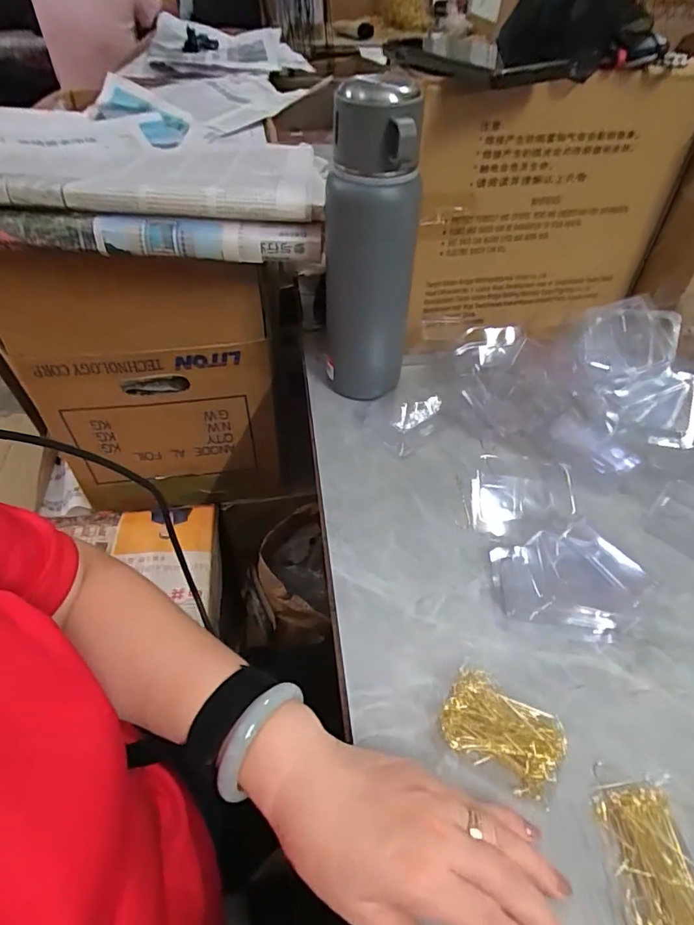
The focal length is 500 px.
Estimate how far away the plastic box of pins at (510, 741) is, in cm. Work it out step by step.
Endpoints: (446, 699), (559, 771)
Actual span ≈ 8.4 cm
Span in the image = sqrt((559 - 446)^2 + (771 - 699)^2) = 134 px
Distance = focal length * actual span / span in the image = 500 * 8.4 / 134 = 31.3 cm
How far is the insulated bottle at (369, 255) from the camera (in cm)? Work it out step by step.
Endpoints: (375, 73), (369, 400)
Actual span ≈ 30.3 cm
Span in the image = sqrt((375 - 369)^2 + (400 - 73)^2) = 327 px
Distance = focal length * actual span / span in the image = 500 * 30.3 / 327 = 46.3 cm
